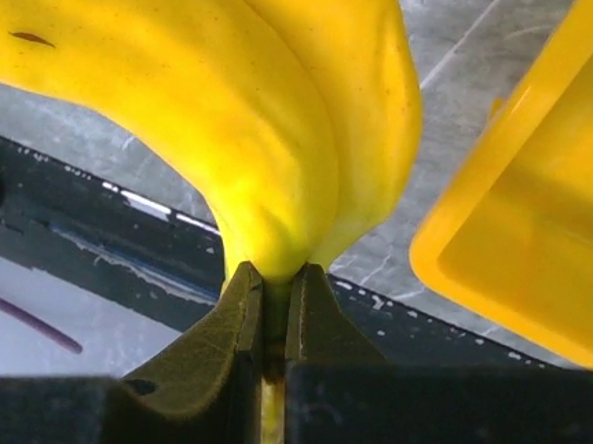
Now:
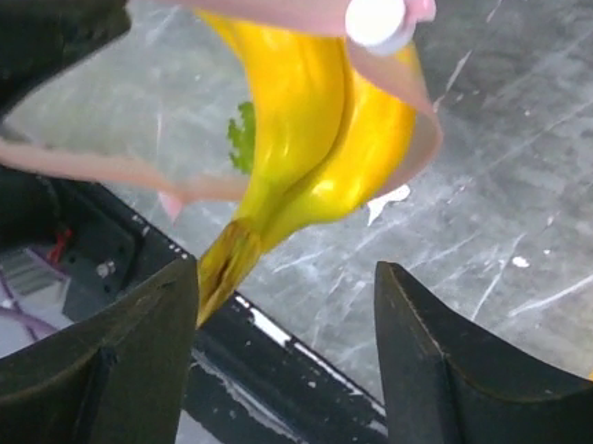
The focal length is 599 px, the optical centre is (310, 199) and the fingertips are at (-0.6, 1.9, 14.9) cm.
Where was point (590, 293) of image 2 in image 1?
[446, 83]
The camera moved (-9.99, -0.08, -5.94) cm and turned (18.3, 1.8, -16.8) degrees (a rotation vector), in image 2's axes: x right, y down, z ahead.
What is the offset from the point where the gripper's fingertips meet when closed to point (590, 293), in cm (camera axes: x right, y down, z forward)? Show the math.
In image 1: (446, 83)
Lens distortion: small
Corrected for the turn = (446, 83) rotated by (-18.3, -1.8, 16.8) degrees = (426, 315)
Disparity in x = 426 - 590 = -164 px
Pixels from centre = 426 - 310 = 116 px
Depth = (focal length · move right - pixels from centre · move ahead) / disparity = (599 · (-9.99) - 116 · (-5.94)) / (-164) = (-5984.01 - (-689.04)) / (-164) = -5294.97 / (-164) = 32.3 cm
Right of the camera = (x - centre x) · depth / focal length = (590 - 310) · 32.3 / 599 = 15.1 cm
Down from the camera = (y - centre y) · depth / focal length = (293 - 199) · 32.3 / 599 = 5.1 cm
Offset = (right, down, depth) - fingertips = (15.1, 5.1, 32.3) - (-0.6, 1.9, 14.9) = (15.7, 3.2, 17.4) cm
Between the fingers? no
